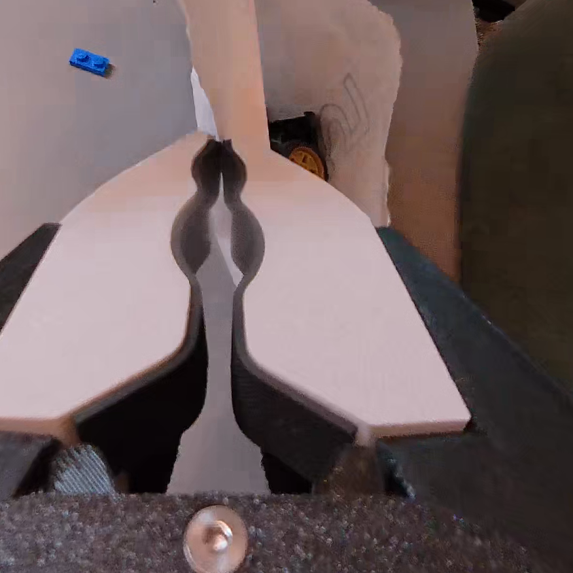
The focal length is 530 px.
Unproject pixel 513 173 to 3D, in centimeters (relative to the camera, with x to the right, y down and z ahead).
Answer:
(9.7, -5.1, 23.4)

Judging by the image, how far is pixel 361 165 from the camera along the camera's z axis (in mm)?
203

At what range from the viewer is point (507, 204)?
233 mm

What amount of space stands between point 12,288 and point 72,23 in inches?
7.78

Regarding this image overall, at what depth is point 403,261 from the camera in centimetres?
9.2

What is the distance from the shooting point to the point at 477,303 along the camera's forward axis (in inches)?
9.31

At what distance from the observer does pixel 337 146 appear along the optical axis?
0.203m

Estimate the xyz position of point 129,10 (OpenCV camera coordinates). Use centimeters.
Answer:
(-7.7, -13.6, 23.2)

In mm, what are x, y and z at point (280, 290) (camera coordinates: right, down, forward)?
(-1, 0, 84)

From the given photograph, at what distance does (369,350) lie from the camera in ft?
0.254

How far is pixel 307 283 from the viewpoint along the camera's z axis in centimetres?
8.6

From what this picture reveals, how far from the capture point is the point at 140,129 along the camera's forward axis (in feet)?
0.719

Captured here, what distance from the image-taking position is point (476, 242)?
244 mm
